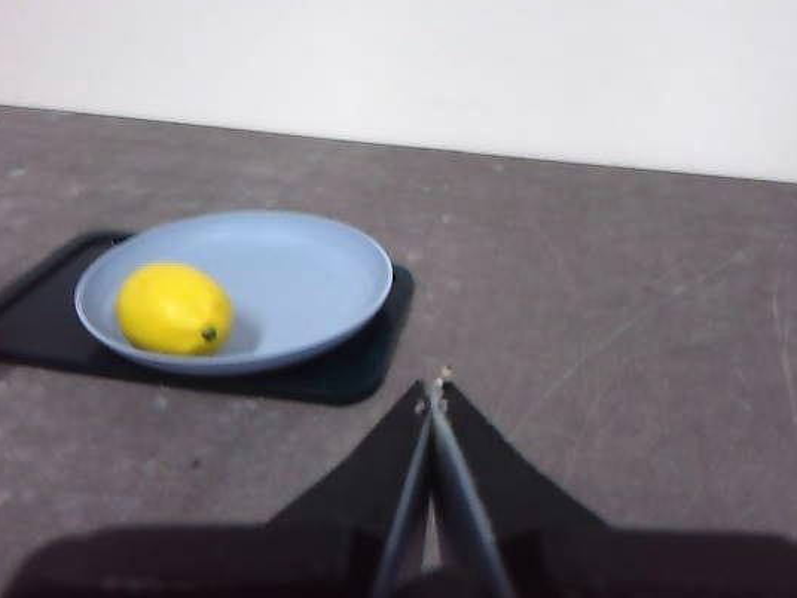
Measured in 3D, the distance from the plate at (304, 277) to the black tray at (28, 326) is 0.175 metres.
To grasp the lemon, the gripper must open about 0.064 metres.
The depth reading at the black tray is 0.427 metres.
